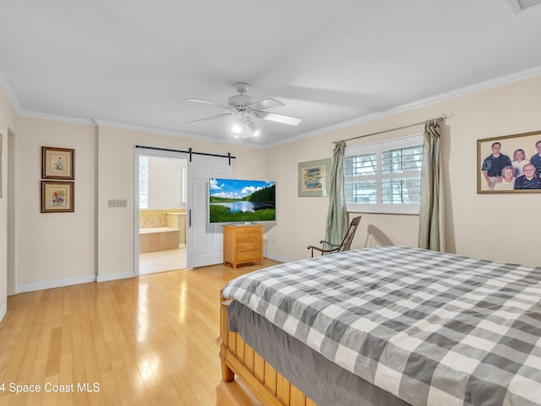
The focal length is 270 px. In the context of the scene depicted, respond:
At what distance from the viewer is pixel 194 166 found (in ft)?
16.9

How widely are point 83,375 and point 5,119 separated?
292 centimetres

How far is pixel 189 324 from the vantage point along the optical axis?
2807 millimetres

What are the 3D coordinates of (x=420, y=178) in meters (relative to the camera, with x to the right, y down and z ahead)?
(1.88, -0.31, 3.40)

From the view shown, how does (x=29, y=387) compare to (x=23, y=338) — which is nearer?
(x=29, y=387)

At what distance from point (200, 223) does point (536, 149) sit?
477cm

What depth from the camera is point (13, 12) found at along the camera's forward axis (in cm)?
186

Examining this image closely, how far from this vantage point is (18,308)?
10.6 feet

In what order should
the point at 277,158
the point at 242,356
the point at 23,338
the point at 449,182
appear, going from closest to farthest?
the point at 242,356, the point at 23,338, the point at 449,182, the point at 277,158

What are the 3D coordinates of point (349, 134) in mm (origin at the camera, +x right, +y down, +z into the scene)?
(1240, -1074, 4293)

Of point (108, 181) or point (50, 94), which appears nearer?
point (50, 94)

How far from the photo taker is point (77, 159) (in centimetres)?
419

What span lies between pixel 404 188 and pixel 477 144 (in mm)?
934

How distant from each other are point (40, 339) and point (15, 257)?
1862 mm

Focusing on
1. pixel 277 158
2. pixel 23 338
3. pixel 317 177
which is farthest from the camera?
pixel 277 158

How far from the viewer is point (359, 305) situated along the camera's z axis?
1.33 metres

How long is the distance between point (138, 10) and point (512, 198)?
361 cm

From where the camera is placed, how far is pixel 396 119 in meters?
3.66

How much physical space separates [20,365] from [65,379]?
18.9 inches

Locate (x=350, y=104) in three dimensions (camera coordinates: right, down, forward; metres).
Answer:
(1.02, -1.27, 3.50)

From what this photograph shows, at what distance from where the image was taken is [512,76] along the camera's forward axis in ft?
8.67

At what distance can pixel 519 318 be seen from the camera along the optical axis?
1163mm

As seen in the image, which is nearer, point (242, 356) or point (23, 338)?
point (242, 356)
